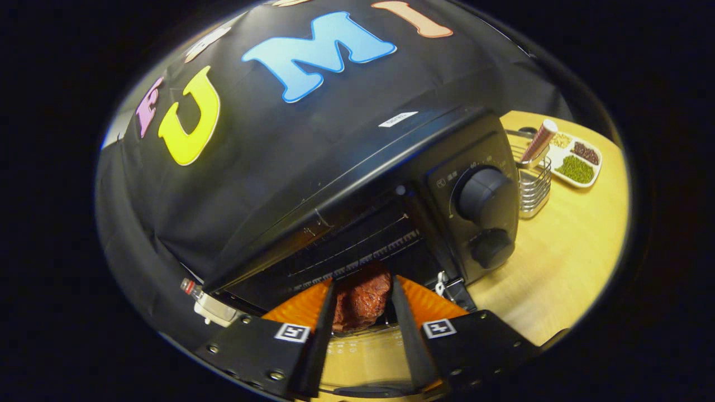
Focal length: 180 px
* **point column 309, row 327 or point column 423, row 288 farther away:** Point column 423, row 288
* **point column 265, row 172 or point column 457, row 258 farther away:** Point column 265, row 172
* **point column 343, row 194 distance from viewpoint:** 84 mm
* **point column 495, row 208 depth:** 78 mm
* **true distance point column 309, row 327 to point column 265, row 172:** 466 mm
